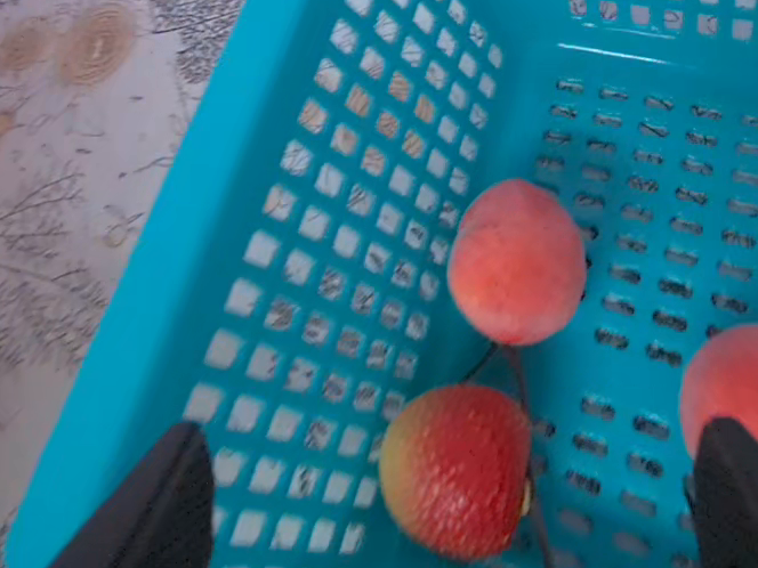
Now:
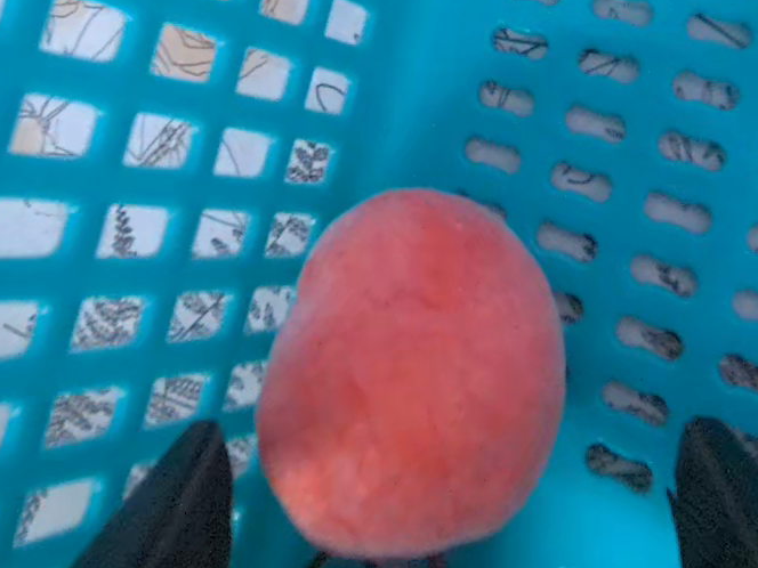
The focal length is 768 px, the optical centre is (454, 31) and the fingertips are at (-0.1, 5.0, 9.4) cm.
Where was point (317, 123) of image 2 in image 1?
[462, 163]
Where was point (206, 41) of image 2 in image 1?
[394, 119]
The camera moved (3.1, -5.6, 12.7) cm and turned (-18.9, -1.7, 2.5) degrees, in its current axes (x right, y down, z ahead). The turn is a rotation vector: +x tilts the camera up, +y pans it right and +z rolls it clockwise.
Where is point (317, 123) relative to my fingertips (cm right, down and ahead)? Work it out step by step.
Same point in image 1: (462, 163)
Lens distortion: small
Corrected for the turn = (462, 163) rotated by (18.9, 1.7, -2.5) degrees = (485, -94)
Disparity in y = -94 - 123 = -217 px
Pixels from centre = -94 - 31 = -125 px
Depth = (focal length × move down - pixels from centre × move ahead) / disparity = (768 × (-5.6) - (-125) × 12.7) / (-217) = (-4300.8 - (-1587.5)) / (-217) = -2713.3 / (-217) = 12.5 cm
Right of the camera = (x - centre x) × depth / focal length = (317 - 454) × 12.5 / 768 = -2.2 cm
Down from the camera = (y - centre y) × depth / focal length = (123 - 31) × 12.5 / 768 = 1.5 cm
From the fingertips = (right, down, depth) - fingertips = (-2.2, 1.5, 12.5) - (-0.1, 5.0, 9.4) = (-2.1, -3.5, 3.1) cm
Between the fingers? no
